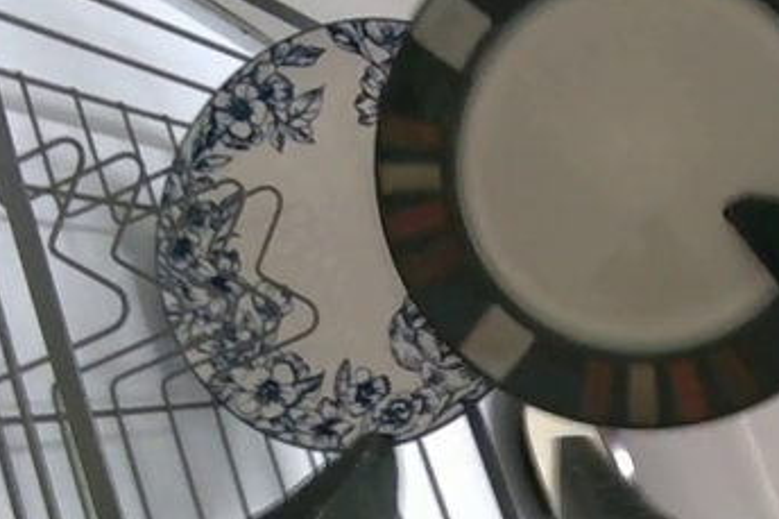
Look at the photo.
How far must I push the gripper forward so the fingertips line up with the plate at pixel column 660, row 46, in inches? 9.7 inches forward.
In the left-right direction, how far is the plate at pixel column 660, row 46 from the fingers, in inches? 2.8 inches to the right to line up with the plate at pixel column 660, row 46.
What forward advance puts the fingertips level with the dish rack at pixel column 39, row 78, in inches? The dish rack at pixel column 39, row 78 is 12.5 inches ahead.
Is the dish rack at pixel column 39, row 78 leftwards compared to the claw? yes
